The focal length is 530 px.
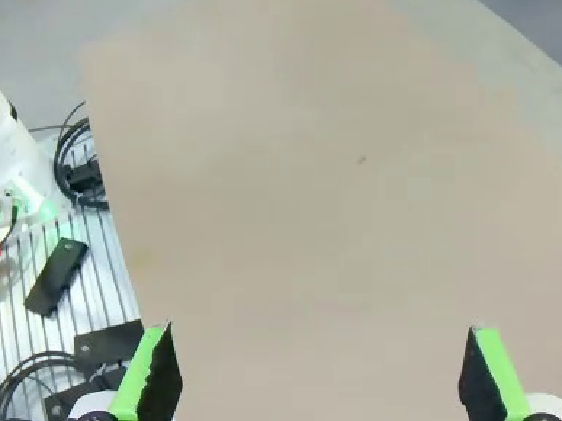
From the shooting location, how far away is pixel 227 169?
761 millimetres

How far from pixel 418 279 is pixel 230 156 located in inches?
13.19

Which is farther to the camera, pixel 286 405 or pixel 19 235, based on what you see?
pixel 19 235

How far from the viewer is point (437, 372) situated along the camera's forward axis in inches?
21.16

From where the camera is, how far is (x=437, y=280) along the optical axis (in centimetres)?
60.0

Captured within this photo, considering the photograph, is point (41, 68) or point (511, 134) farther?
point (41, 68)

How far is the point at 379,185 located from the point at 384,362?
0.802ft

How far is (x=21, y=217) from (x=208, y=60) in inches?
18.67

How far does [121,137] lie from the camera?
0.845 meters

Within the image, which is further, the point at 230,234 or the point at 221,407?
the point at 230,234

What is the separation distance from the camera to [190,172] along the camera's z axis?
769 mm

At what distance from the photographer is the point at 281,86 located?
0.845m

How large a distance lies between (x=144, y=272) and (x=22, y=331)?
0.335 m

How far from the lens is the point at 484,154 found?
0.693 m

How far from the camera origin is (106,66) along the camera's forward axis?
38.51 inches

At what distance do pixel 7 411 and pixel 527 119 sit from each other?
6.248 ft

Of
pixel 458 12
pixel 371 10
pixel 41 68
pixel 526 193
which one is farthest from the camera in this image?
pixel 41 68

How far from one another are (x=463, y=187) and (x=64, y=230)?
711 mm

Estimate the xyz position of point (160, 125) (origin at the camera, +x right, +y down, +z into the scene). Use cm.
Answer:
(-19.9, -13.9, 84.4)

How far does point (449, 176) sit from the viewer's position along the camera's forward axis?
0.683 metres

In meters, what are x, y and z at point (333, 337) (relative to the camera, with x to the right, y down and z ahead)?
(0.059, 0.145, 0.586)

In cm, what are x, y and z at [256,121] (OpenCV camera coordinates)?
(-3.9, -13.8, 80.7)

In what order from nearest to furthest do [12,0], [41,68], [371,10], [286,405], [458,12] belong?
[286,405] → [371,10] → [458,12] → [41,68] → [12,0]
